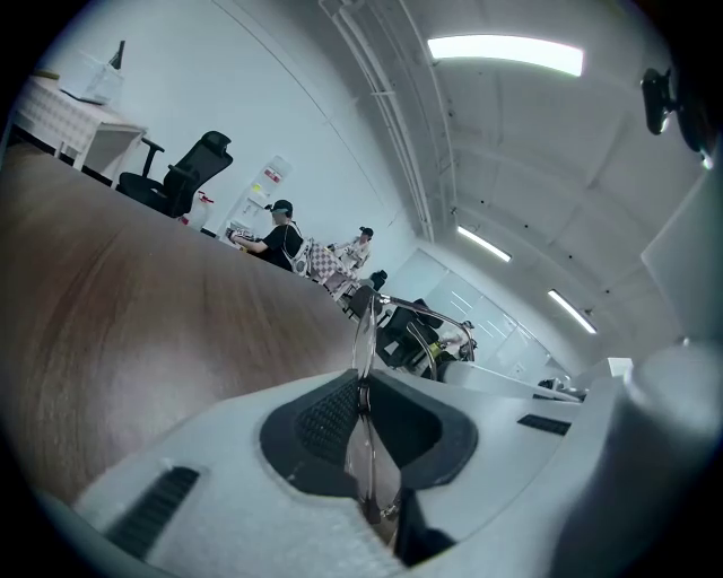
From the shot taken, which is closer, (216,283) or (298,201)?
(216,283)

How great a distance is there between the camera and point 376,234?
11.933ft

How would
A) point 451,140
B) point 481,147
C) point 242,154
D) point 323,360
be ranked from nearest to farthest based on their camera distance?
point 323,360, point 242,154, point 481,147, point 451,140

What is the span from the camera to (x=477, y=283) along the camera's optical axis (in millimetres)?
3713

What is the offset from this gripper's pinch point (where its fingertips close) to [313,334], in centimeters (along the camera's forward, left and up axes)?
(36.4, 14.4, -9.0)

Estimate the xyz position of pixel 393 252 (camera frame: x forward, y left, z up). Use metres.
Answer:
(4.499, -0.885, 0.888)

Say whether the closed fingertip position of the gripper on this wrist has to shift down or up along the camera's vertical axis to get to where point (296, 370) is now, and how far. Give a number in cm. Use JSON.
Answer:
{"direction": "down", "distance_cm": 12.2}

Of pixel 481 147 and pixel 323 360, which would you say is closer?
pixel 323 360

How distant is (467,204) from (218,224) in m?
4.471

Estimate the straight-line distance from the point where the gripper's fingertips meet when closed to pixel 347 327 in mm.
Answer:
604

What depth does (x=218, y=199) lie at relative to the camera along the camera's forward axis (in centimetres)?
148.9

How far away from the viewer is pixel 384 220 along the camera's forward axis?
139.70 inches

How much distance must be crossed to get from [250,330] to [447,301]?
4.336 meters

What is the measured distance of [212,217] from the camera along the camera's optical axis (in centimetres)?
155.6

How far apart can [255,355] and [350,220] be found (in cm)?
299.3

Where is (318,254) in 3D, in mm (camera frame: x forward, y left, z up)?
(2349, 602, 433)

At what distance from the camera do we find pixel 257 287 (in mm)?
442

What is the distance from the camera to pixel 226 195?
1.528m

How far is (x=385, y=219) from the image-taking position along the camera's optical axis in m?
3.537

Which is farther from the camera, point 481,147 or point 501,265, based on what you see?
point 501,265

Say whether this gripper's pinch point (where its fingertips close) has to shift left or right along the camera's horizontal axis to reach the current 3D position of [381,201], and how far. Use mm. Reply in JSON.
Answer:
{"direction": "right", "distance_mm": 396}

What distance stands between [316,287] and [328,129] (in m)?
2.256

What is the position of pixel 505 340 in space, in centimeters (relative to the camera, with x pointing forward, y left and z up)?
(309.8, -327.9, -125.4)

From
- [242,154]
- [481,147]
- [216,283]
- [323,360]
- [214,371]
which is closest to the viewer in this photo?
[214,371]

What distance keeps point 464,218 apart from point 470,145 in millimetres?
2009

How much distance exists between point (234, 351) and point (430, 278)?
4.547m

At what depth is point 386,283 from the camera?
480.1 centimetres
